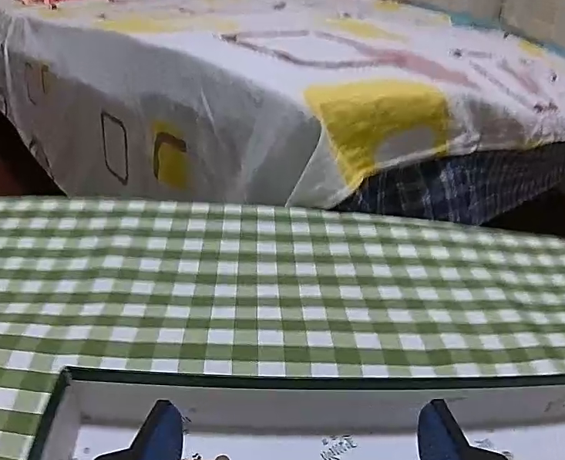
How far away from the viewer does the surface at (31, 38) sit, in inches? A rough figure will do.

about 41 in

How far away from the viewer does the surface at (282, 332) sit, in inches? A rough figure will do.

about 11 in

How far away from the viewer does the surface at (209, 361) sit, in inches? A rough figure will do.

about 10 in

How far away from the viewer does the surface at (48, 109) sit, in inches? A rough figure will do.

about 38 in

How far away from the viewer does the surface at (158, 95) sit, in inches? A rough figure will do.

about 23 in

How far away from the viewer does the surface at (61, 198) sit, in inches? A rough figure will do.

about 16 in

